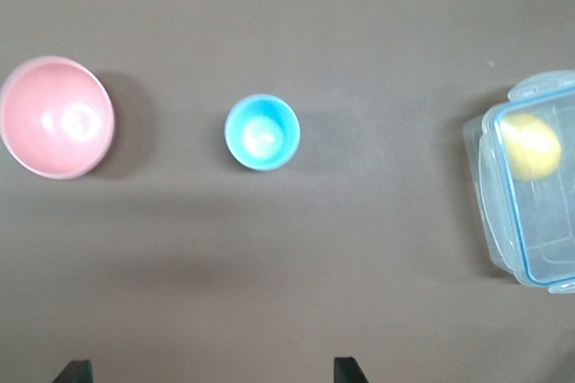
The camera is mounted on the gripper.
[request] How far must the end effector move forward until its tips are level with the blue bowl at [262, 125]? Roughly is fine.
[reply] 35 cm.
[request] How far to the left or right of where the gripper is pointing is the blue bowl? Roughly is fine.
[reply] 4 cm right.
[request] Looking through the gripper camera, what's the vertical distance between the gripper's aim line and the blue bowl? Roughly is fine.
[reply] 13 cm up.
